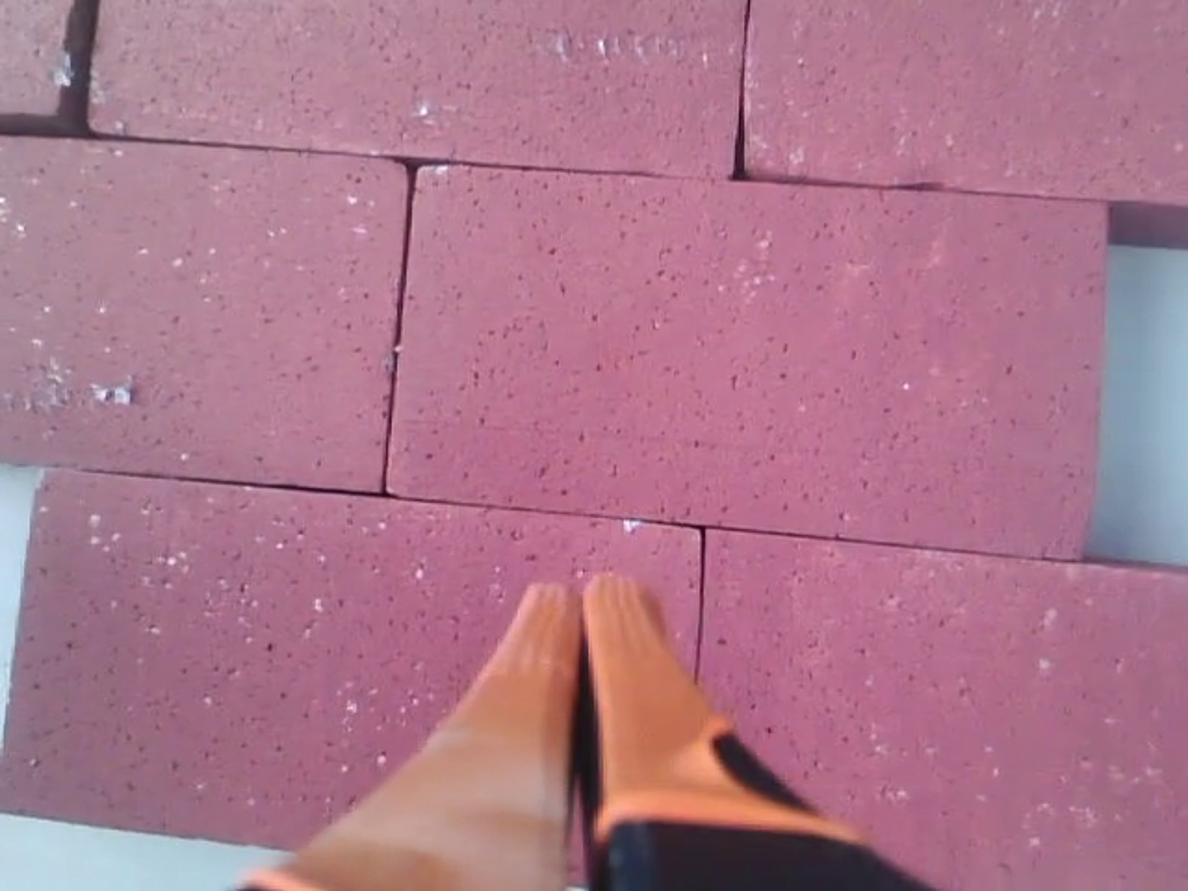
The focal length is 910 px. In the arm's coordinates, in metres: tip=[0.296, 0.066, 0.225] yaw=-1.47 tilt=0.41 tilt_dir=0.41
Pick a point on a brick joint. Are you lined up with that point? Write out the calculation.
Brick joint: at (700, 578)
Where the gripper would land: (653, 520)
Gap right in the picture ≈ 0.016 m
Gap up in the picture ≈ -0.019 m
Picture right, in the arm's axes = (cos(yaw), sin(yaw)) = (cos(-1.47), sin(-1.47)) = (0.101, -0.995)
Picture up, in the arm's axes = (-sin(yaw), cos(yaw)) = (0.995, 0.101)
Move = gap right × picture right + gap up × picture up = 0.016 × (0.101, -0.995) + (-0.019) × (0.995, 0.101) = (-0.017, -0.018) m
New position = tip + move = (0.296, 0.066) + (-0.017, -0.018) = (0.279, 0.048) m
Length of the move = √((-0.017)² + (-0.018)²) = 0.025 m
Lined up (within 0.02 m)? 0.025 ≥ 0.02, so no
